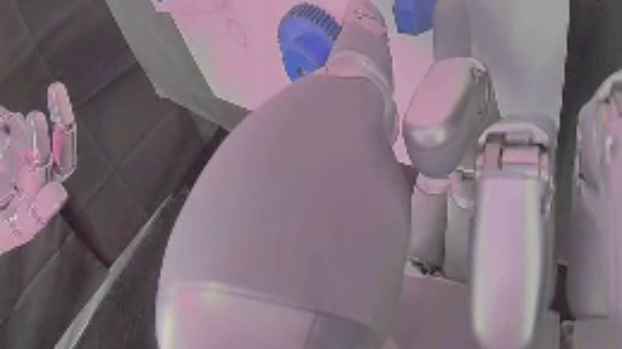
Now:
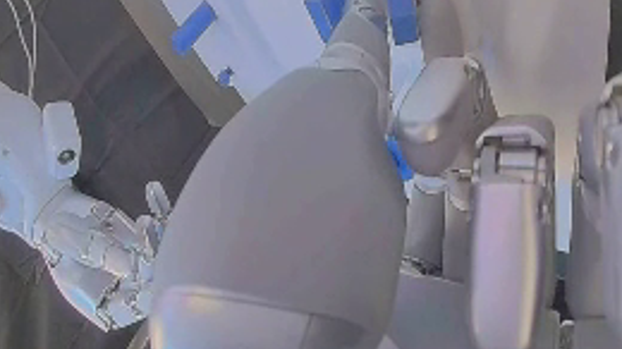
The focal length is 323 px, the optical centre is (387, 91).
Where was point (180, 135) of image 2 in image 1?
[134, 114]
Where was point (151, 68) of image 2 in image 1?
[110, 38]
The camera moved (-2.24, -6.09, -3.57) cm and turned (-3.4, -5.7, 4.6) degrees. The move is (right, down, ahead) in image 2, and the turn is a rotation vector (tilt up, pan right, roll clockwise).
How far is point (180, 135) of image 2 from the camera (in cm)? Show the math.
In image 1: (134, 114)
Lens distortion: too large to triangulate
Depth by eye ≈ 117.7 cm
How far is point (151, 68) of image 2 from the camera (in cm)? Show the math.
In image 1: (110, 38)
Lens distortion: too large to triangulate
Depth by eye ≈ 102.0 cm
